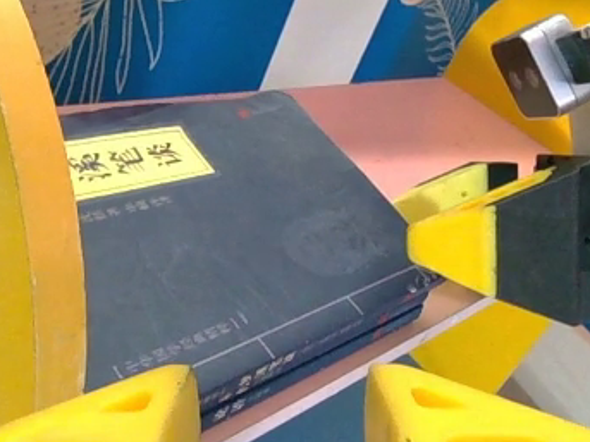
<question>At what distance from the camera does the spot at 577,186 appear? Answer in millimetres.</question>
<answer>260 mm</answer>
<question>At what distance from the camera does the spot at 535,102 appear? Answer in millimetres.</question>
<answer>315 mm</answer>
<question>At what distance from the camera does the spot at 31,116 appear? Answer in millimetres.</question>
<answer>139 mm</answer>
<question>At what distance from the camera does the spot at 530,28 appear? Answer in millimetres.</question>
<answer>298 mm</answer>
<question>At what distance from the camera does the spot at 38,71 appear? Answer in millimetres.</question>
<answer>143 mm</answer>
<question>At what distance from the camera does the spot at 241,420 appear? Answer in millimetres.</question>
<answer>240 mm</answer>
